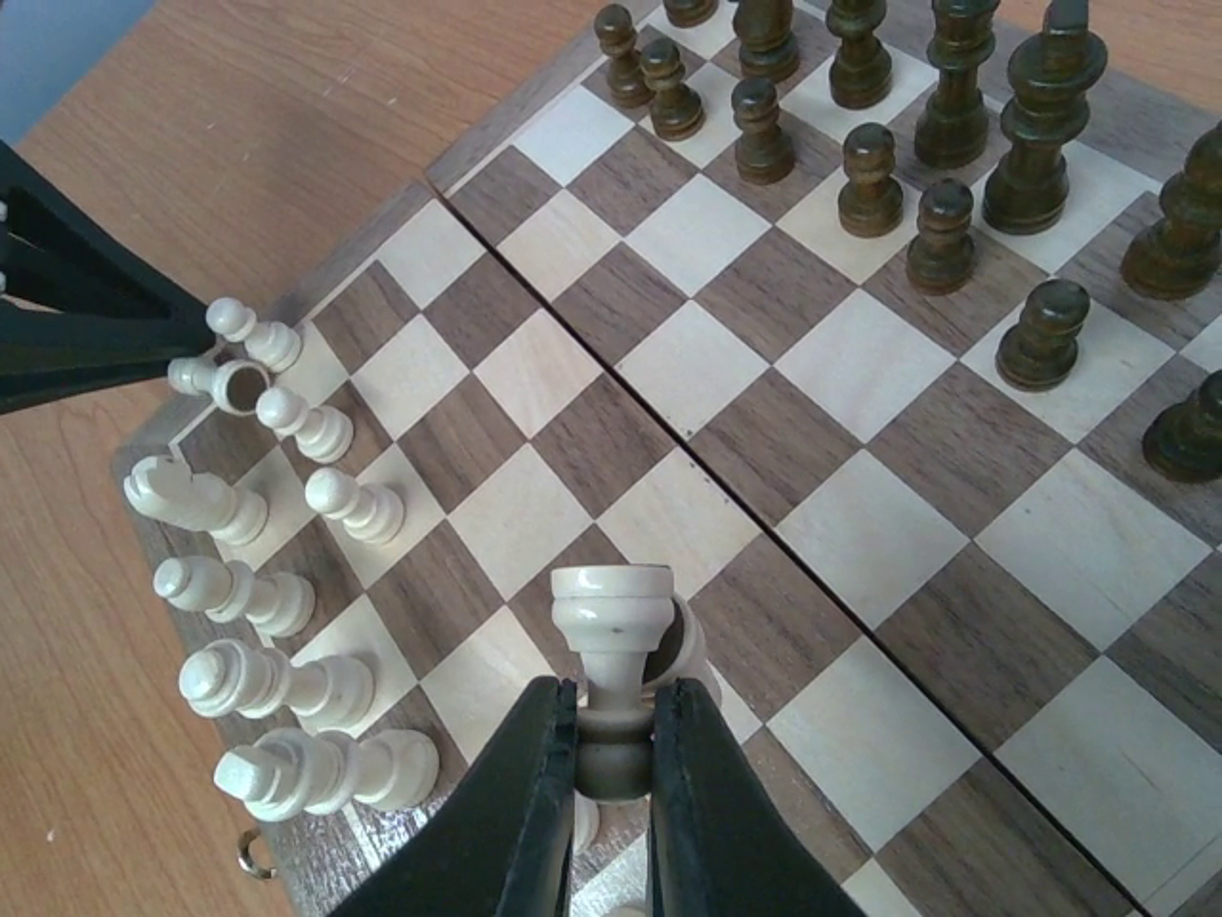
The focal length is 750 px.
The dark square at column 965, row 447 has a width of 0.030m.
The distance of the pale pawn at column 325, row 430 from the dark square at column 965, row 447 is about 0.166m.
